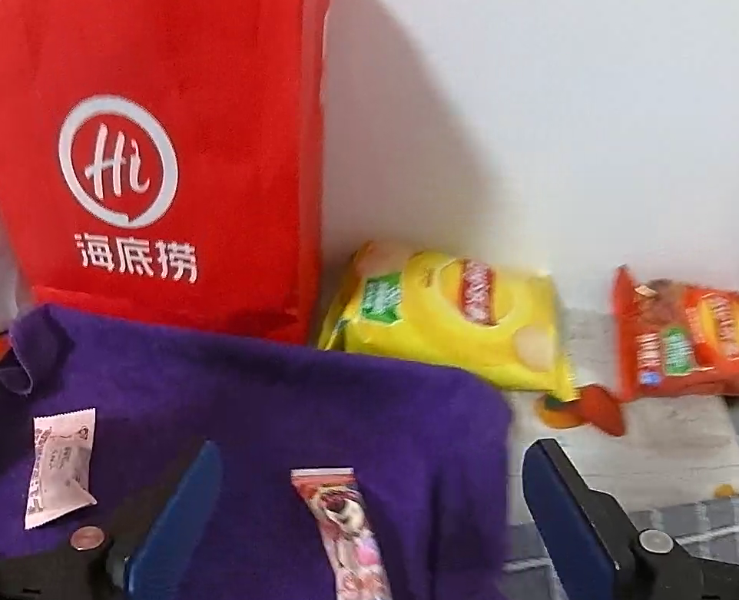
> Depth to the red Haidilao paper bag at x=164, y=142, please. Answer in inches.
8.9 inches
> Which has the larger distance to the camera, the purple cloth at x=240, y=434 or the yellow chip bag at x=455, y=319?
the yellow chip bag
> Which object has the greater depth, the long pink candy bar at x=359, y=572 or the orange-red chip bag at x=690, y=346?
the orange-red chip bag
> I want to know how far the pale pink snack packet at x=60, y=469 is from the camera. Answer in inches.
8.6 inches
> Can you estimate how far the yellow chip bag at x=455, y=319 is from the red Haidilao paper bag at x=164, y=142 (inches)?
8.7 inches
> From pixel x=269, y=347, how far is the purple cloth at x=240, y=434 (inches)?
2.3 inches
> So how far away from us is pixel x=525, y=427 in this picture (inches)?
12.3 inches
